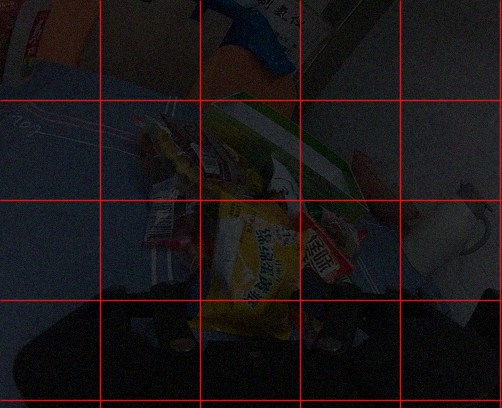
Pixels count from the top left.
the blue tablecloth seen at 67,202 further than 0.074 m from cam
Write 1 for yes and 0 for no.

1

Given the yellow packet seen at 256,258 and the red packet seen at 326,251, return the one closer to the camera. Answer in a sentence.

Between the red packet seen at 326,251 and the yellow packet seen at 256,258, the nearer to the camera turns out to be the yellow packet.

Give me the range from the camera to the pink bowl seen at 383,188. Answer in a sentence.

The camera sees the pink bowl seen at 383,188 at a depth of 0.491 m.

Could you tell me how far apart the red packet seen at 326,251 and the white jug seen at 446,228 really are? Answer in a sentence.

The segment joining the red packet seen at 326,251 and the white jug seen at 446,228 has a length of 0.431 m.

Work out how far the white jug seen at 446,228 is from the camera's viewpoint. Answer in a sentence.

The photo places the white jug seen at 446,228 at a depth of 0.440 m.

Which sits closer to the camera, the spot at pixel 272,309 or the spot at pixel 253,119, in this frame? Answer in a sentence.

Between the spot at pixel 272,309 and the spot at pixel 253,119, the lens is nearest to the spot at pixel 272,309.

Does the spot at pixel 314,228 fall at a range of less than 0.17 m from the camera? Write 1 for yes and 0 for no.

0

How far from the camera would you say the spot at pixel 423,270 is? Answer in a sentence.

In this image, the depth of the spot at pixel 423,270 is roughly 0.484 m.

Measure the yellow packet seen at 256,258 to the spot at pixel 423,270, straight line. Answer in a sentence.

In the real scene, the yellow packet seen at 256,258 and the spot at pixel 423,270 are separated by 0.546 m, point to point.

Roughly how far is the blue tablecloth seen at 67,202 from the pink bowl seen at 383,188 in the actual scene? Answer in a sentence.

The actual distance between the blue tablecloth seen at 67,202 and the pink bowl seen at 383,188 is close to 0.551 m.

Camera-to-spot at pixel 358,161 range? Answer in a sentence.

The spot at pixel 358,161 lies at roughly 0.542 m from the camera.

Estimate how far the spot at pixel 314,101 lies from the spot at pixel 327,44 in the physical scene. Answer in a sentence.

The distance of the spot at pixel 327,44 from the spot at pixel 314,101 is about 0.295 m.

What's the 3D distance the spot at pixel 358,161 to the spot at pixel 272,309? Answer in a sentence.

The segment joining the spot at pixel 358,161 and the spot at pixel 272,309 has a length of 0.490 m.

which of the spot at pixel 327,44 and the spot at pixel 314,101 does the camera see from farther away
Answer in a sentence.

In this photo, of the spot at pixel 327,44 and the spot at pixel 314,101, the more distant one is the spot at pixel 314,101.

